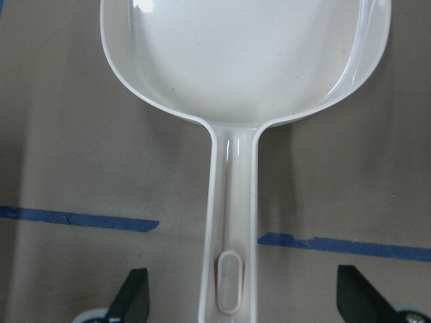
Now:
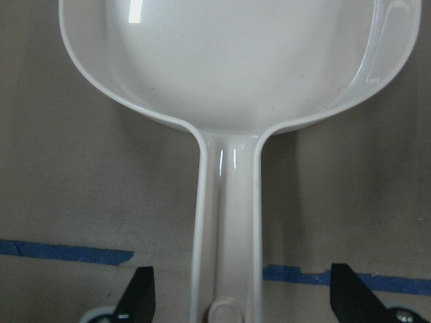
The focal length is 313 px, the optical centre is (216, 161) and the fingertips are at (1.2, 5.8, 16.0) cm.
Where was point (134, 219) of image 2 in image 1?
[159, 195]
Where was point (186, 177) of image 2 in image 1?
[200, 163]
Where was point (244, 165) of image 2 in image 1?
[245, 153]
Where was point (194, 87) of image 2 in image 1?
[207, 87]
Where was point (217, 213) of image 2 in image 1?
[224, 189]
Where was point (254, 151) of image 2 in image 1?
[252, 141]
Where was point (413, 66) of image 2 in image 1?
[391, 66]
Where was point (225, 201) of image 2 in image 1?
[231, 180]
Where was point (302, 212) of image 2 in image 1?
[295, 190]
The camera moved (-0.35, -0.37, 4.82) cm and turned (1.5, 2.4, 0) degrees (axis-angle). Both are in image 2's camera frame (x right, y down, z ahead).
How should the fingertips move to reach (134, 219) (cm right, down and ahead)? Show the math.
Match in image 1: (159, 195)
Lens distortion: small
With the camera's turn undone = (159, 195) rotated by (-1.5, -2.4, 0) degrees = (145, 204)
Disparity in y = 204 - 219 = -15 px
Pixels from centre = 204 - 161 = 43 px
Depth = (focal length * move down - pixels from centre * move ahead) / disparity = (313 * (-0.37) - 43 * 4.82) / (-15) = (-115.81 - 207.26) / (-15) = -323.07 / (-15) = 21.5 cm
Right of the camera = (x - centre x) * depth / focal length = (134 - 216) * 21.5 / 313 = -5.6 cm
Down from the camera = (y - centre y) * depth / focal length = (219 - 161) * 21.5 / 313 = 4.0 cm
Offset = (right, down, depth) - fingertips = (-5.6, 4.0, 21.5) - (1.2, 5.8, 16.0) = (-6.8, -1.8, 5.5) cm
Between the fingers? no
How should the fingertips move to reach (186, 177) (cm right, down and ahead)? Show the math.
Match in image 1: (200, 163)
Lens distortion: small
With the camera's turn undone = (200, 163) rotated by (-1.5, -2.4, 0) degrees = (187, 171)
Disparity in y = 171 - 177 = -6 px, too small to triangulate
Estimated depth ≈ 21.9 cm
Right of the camera = (x - centre x) * depth / focal length = (186 - 216) * 21.9 / 313 = -2.1 cm
Down from the camera = (y - centre y) * depth / focal length = (177 - 161) * 21.9 / 313 = 1.1 cm
Offset = (right, down, depth) - fingertips = (-2.1, 1.1, 21.9) - (1.2, 5.8, 16.0) = (-3.3, -4.7, 5.9) cm
Between the fingers? no
